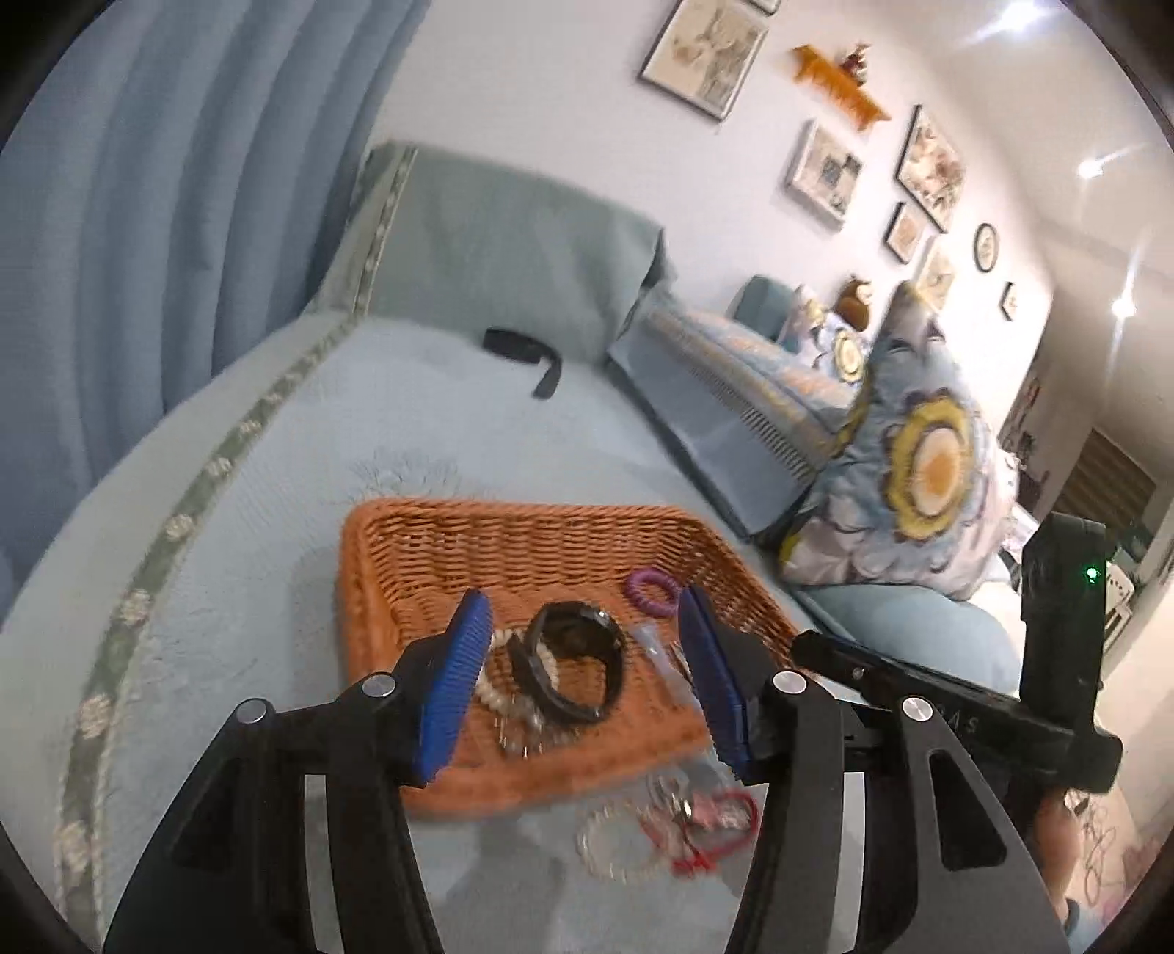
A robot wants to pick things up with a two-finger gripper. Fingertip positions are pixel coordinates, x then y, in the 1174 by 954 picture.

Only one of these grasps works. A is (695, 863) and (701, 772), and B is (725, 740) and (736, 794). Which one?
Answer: A

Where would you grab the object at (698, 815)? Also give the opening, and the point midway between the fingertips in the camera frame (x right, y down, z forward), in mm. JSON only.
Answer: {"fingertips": [[697, 785], [699, 848]], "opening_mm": 44, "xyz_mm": [65, 191, 203]}

